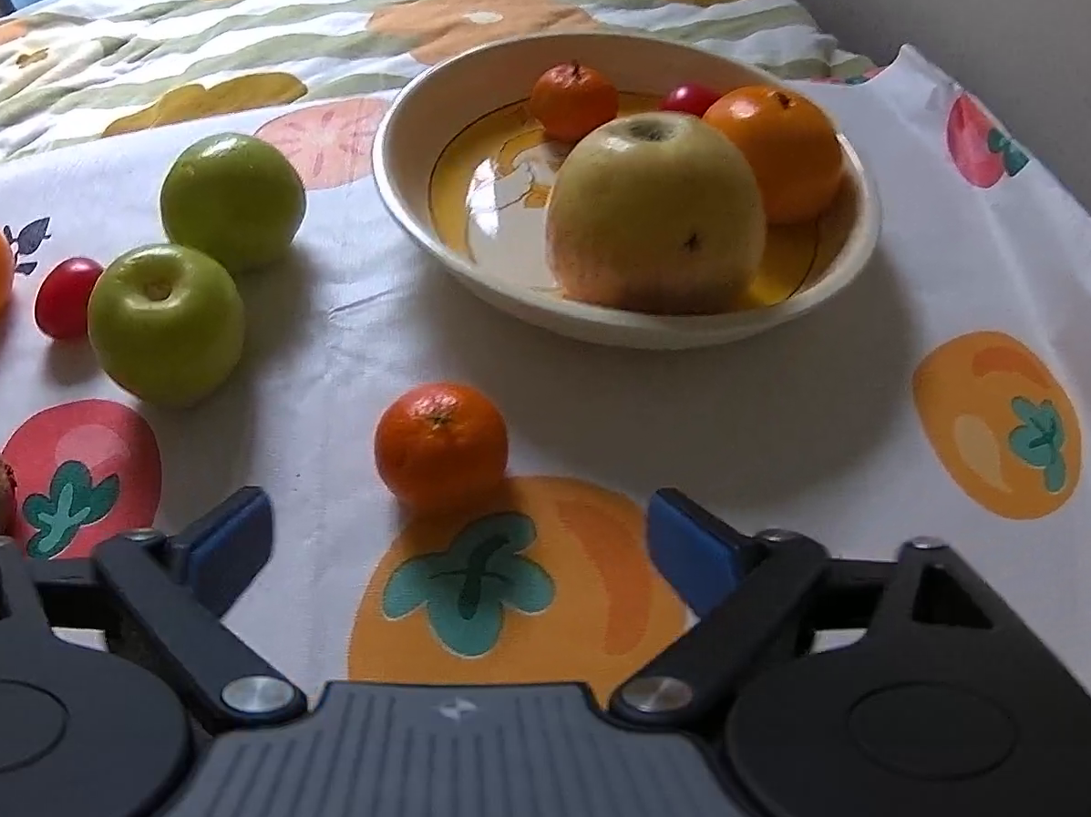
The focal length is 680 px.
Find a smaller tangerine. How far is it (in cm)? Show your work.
Location: (443, 436)
Endpoints: (375, 447), (507, 447)
Apparent span = 507 - 375 = 132 px
True span ~ 3.6 cm
Distance from the camera = focal length * true span / apparent span = 680 * 3.6 / 132 = 18.5 cm
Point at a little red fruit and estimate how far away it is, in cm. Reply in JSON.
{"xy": [63, 297], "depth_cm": 23.1}
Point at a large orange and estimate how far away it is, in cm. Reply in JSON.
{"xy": [787, 140], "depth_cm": 22.1}
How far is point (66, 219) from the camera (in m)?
0.296
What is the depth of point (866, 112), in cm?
32.4
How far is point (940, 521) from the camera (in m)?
0.172
